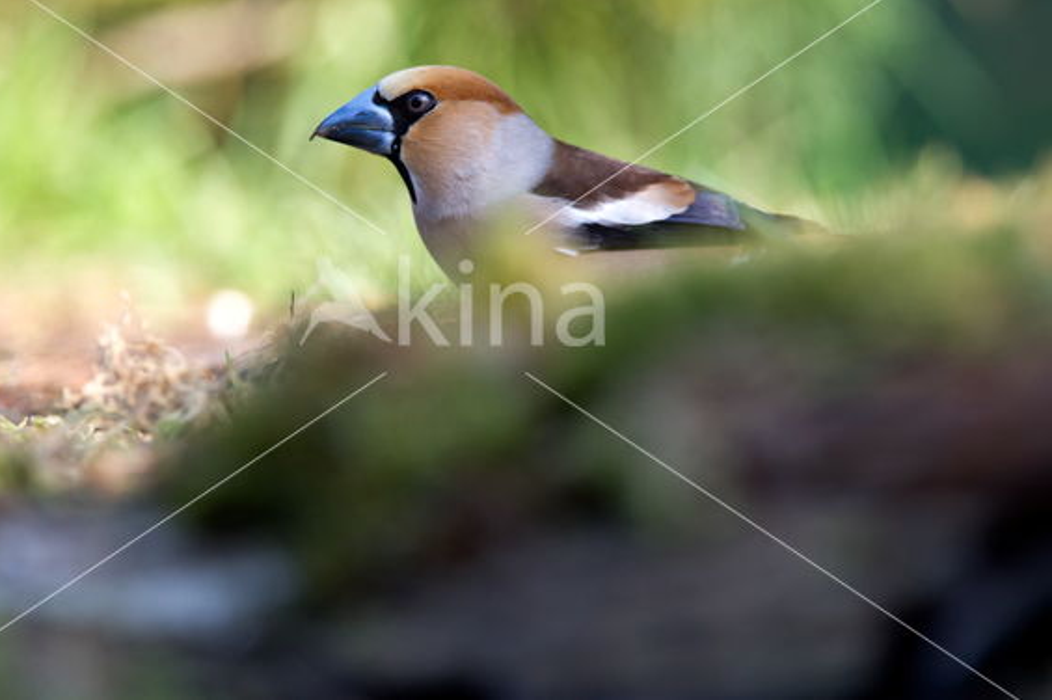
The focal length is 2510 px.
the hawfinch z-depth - 76.3 centimetres
